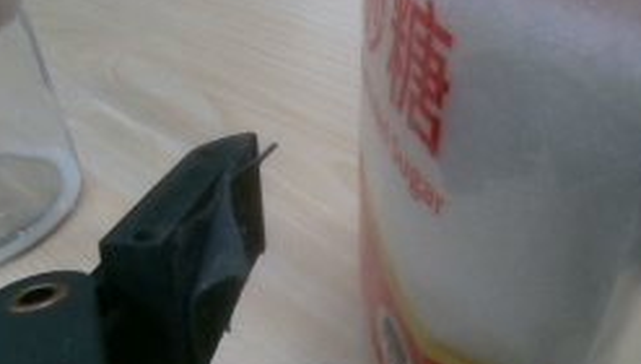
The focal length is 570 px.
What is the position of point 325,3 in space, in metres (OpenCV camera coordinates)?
(0.004, -0.119, 0.373)

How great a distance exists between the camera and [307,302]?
0.186m

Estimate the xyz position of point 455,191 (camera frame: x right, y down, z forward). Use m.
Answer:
(0.016, 0.001, 0.066)

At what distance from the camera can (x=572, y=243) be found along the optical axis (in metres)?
0.069

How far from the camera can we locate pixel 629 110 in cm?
5.5

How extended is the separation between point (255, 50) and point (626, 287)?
0.920 feet

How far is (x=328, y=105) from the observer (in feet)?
0.906

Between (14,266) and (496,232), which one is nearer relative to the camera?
(496,232)

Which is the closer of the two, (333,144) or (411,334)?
(411,334)

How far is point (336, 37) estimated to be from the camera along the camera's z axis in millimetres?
334

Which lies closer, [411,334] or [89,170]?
[411,334]

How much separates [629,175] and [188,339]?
2.19 inches

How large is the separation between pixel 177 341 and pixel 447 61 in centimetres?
4.6

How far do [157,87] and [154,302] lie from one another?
242 mm

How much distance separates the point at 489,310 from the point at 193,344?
0.043 meters

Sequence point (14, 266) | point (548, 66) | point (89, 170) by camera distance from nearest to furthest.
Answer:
point (548, 66), point (14, 266), point (89, 170)

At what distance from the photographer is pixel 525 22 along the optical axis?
0.059 m

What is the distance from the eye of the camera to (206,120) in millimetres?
270

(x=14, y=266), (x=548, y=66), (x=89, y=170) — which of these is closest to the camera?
(x=548, y=66)

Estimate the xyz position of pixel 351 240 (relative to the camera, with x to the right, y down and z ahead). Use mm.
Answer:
(12, 21, 205)

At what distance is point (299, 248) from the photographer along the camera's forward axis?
205 millimetres

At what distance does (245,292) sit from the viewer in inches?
7.53

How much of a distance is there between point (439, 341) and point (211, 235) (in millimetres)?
40
